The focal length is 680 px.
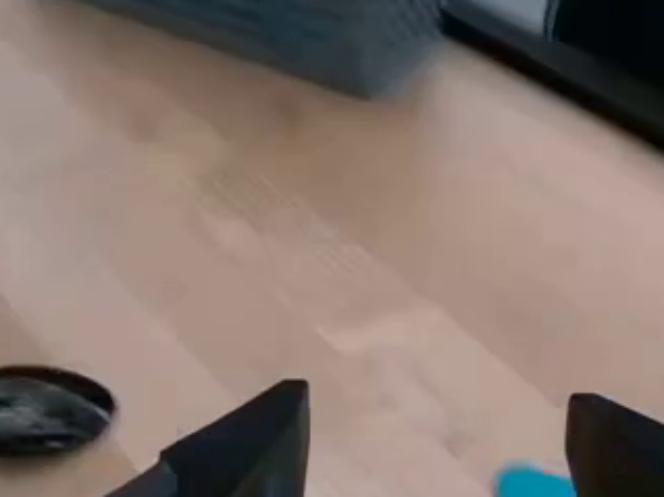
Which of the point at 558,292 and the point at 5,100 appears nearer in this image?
the point at 558,292

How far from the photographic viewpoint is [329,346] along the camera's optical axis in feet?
0.966

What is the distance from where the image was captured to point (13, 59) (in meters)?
0.455

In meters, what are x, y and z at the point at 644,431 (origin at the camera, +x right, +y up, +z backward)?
(0.039, -0.023, -0.081)

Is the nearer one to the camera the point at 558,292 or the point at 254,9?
the point at 558,292

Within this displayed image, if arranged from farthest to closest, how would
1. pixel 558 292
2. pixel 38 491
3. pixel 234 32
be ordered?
pixel 234 32, pixel 558 292, pixel 38 491

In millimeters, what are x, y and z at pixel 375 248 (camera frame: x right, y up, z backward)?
(22, 0, -328)

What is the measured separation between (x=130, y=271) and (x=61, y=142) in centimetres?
11.2

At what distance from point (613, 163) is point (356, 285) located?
0.156 meters

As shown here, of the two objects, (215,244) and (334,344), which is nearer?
(334,344)

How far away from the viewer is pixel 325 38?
0.377 m

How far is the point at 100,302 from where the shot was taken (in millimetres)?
322

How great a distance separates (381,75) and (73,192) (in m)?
0.180

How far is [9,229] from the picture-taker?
0.356 m

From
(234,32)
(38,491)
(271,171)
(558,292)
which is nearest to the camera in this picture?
(38,491)

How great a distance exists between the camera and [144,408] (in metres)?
0.283

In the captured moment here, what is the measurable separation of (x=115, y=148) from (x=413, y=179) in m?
0.168

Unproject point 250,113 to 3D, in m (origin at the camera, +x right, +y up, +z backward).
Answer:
(-0.046, 0.078, -0.400)

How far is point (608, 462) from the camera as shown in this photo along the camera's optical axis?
0.085 meters

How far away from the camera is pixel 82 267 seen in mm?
336

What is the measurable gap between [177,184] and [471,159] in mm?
157

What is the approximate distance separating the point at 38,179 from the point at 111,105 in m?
0.067

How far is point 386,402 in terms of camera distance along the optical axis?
275 mm
